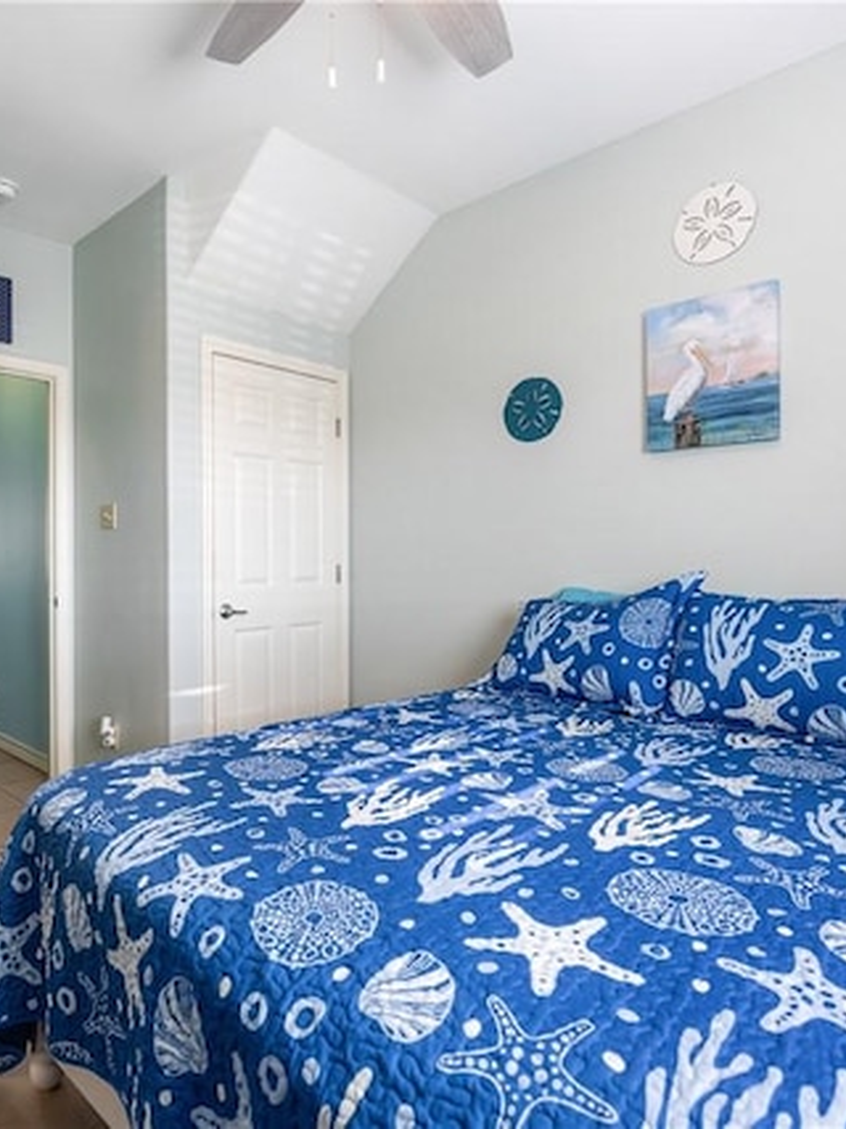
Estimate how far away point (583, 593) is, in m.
2.555
